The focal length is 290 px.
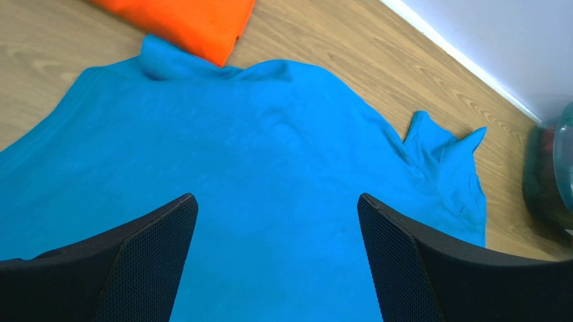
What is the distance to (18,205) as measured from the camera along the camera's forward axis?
23.3cm

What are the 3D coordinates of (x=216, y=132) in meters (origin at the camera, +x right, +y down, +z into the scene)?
(-0.075, -0.034, 0.308)

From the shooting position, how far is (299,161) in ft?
1.142

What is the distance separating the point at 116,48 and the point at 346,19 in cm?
29.9

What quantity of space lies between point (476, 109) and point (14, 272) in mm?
614

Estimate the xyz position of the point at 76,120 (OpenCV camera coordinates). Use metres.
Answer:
(-0.188, -0.039, 0.256)

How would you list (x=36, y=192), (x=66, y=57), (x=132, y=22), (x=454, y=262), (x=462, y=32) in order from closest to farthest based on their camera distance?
1. (x=454, y=262)
2. (x=36, y=192)
3. (x=66, y=57)
4. (x=132, y=22)
5. (x=462, y=32)

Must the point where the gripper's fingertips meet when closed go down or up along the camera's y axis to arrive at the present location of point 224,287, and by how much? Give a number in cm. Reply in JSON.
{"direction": "down", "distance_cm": 10.6}

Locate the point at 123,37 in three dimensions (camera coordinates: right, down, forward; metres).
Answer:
(-0.163, -0.127, 0.286)

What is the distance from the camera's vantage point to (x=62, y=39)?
264 mm

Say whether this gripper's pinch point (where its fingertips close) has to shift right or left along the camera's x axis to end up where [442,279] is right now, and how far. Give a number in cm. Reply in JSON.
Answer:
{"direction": "right", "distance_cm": 4.3}

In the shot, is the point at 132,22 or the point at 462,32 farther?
the point at 462,32

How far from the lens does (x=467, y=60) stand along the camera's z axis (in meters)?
0.521

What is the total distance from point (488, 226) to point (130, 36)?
582mm

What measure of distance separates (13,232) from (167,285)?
206mm

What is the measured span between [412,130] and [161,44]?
34.9 cm

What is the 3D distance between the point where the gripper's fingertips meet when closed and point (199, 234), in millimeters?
173

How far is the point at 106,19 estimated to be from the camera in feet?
0.924

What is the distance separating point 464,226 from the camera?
0.451m

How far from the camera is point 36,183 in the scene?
23.8cm

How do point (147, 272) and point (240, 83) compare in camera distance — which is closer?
point (147, 272)

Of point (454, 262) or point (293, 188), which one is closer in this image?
point (454, 262)

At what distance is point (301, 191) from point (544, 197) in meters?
0.475

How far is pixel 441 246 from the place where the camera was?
81 millimetres

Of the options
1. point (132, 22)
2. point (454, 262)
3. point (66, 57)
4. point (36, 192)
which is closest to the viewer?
point (454, 262)

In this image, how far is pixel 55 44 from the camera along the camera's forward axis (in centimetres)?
26.1

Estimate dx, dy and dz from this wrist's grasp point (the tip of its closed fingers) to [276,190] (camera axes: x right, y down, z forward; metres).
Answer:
(-0.007, 0.011, 0.184)
